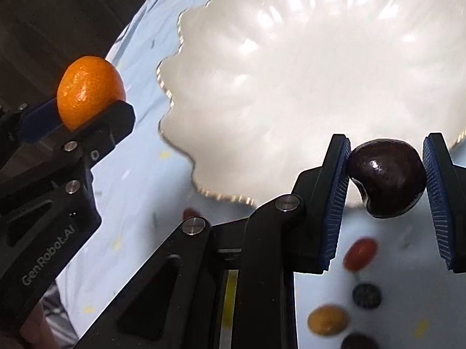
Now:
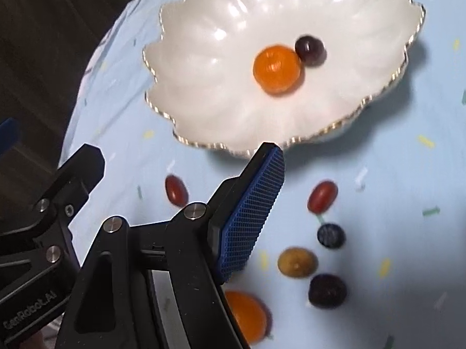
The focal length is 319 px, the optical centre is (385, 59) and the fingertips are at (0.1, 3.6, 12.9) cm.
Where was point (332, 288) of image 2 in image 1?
out of view
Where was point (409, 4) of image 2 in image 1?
out of view
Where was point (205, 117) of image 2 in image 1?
[228, 147]
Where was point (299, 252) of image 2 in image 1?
[332, 313]
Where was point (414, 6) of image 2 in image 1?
out of view
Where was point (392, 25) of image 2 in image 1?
[452, 55]
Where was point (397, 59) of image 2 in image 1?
[460, 103]
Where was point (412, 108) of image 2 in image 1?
out of view
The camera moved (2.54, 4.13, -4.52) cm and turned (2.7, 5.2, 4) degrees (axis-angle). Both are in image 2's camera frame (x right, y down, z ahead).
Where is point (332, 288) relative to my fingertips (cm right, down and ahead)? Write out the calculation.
Same point in image 1: out of view, so can't triangulate
Estimated depth ≈ 17.8 cm
Right of the camera ≈ -3.7 cm
Down from the camera ≈ 16.0 cm
From the fingertips = (right, down, depth) − fingertips = (-3.7, 16.0, 17.8) − (0.1, 3.6, 12.9) = (-3.8, 12.4, 4.9) cm
Would the fingertips close on that exact spot? no
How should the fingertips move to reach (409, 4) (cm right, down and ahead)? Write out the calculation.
Same point in image 1: out of view, so can't triangulate
Estimated depth ≈ 29.8 cm
Right of the camera = (x − centre x) × depth ÷ focal length = (409 − 385) × 29.8 ÷ 319 = 2.2 cm
Down from the camera = (y − centre y) × depth ÷ focal length = (4 − 59) × 29.8 ÷ 319 = -5.1 cm
From the fingertips = (right, down, depth) − fingertips = (2.2, -5.1, 29.8) − (0.1, 3.6, 12.9) = (2.1, -8.7, 16.9) cm
Would the fingertips close on that exact spot? no
